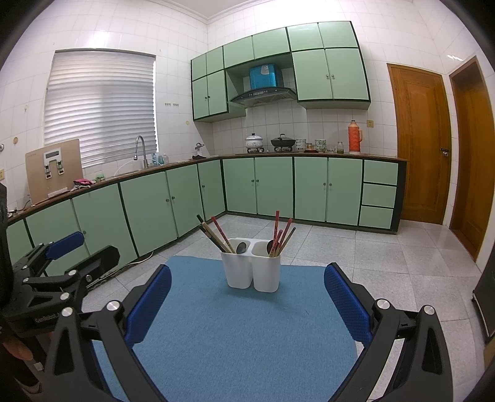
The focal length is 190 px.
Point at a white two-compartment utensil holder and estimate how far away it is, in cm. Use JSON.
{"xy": [253, 265], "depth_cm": 44.3}
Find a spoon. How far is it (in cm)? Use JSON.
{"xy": [241, 247], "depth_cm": 43.5}
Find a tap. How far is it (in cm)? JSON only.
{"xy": [138, 137], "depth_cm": 159.7}
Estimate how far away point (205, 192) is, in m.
2.178
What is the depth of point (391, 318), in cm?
5.7
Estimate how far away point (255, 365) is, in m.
0.266
